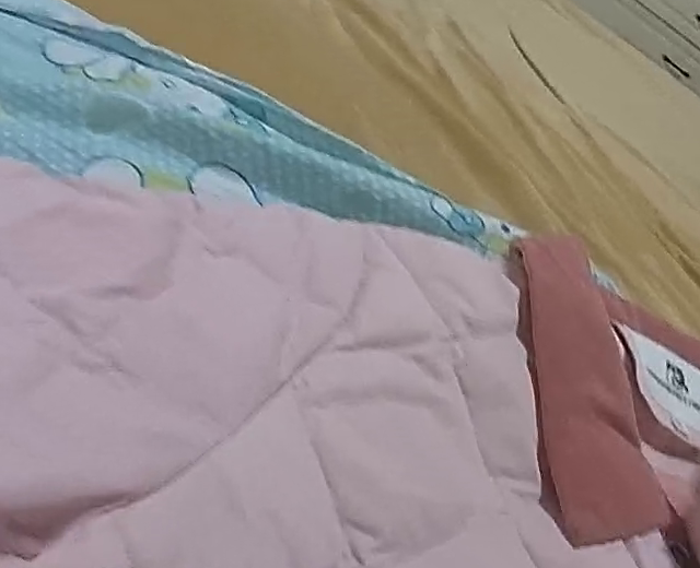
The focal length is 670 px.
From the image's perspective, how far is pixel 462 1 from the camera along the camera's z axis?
873 millimetres

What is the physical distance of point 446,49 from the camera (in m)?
0.653

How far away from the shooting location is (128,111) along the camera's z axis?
324 mm

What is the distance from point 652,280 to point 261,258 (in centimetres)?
36.5

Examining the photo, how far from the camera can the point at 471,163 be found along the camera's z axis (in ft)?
1.578

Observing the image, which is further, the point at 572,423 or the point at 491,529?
the point at 572,423

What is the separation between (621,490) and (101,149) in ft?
0.954

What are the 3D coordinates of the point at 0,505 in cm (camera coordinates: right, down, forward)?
(-8.6, 5.0, 14.1)

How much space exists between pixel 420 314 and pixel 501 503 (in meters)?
0.085

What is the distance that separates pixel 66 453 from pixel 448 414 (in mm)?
148

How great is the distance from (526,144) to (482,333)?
0.320m

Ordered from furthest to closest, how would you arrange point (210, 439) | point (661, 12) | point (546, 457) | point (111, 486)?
point (661, 12), point (546, 457), point (210, 439), point (111, 486)

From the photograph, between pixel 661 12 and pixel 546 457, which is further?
pixel 661 12

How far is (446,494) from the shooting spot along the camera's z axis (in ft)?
0.763

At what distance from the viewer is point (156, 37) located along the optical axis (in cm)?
41.3

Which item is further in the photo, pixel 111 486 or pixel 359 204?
pixel 359 204

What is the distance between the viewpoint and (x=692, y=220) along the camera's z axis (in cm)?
68.5

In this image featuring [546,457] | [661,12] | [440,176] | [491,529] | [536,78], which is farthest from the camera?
[661,12]

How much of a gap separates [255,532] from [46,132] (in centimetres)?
22.1

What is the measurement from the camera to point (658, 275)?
511mm

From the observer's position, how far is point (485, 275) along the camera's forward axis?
1.039 feet

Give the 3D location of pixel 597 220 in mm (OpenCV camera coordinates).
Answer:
(200, -57, 525)

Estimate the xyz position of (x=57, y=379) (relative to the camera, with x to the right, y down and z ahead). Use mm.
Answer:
(-84, 24, 178)
